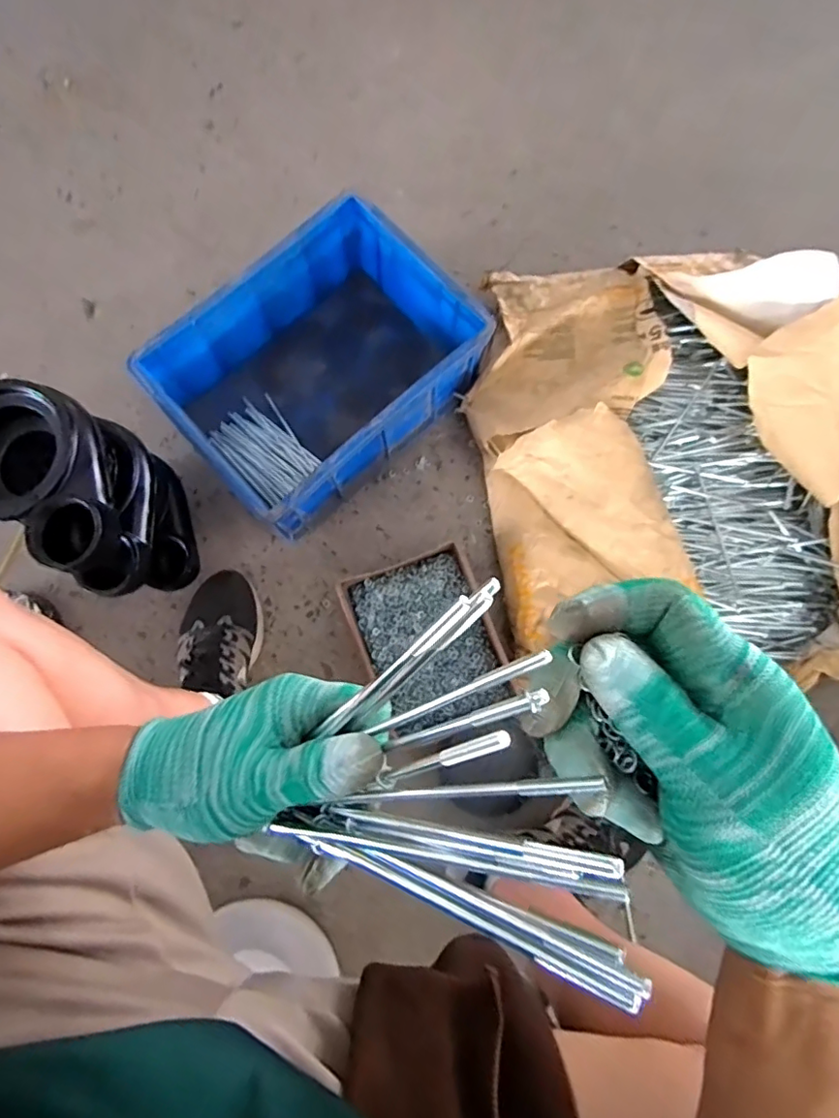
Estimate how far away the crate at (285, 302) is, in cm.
78.4
